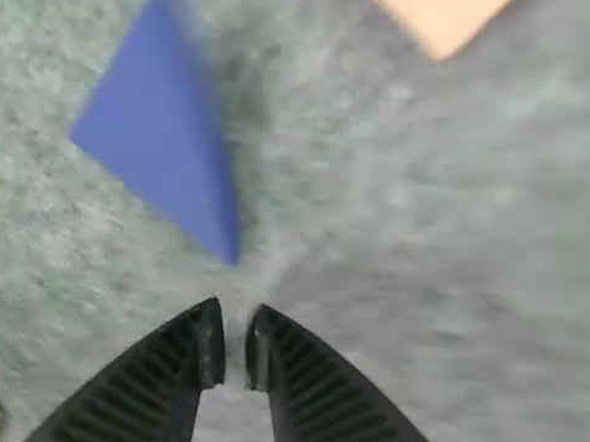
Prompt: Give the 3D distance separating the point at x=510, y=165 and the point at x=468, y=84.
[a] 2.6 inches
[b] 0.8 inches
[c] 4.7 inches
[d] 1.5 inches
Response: b

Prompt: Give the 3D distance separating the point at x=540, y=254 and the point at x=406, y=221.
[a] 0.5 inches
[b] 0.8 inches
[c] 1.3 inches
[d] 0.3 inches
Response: c

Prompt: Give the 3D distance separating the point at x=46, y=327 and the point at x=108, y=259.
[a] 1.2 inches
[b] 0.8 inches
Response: a

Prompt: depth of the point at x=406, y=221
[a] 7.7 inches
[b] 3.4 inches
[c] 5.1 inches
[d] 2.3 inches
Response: c

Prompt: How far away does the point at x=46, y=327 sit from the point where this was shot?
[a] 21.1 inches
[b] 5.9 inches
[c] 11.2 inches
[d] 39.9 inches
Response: b

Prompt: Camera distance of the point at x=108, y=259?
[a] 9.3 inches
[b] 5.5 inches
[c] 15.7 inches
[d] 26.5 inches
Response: b

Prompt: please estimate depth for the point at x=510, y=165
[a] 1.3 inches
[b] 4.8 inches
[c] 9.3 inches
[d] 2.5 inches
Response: b

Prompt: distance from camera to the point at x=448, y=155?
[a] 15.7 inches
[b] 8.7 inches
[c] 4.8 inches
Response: c

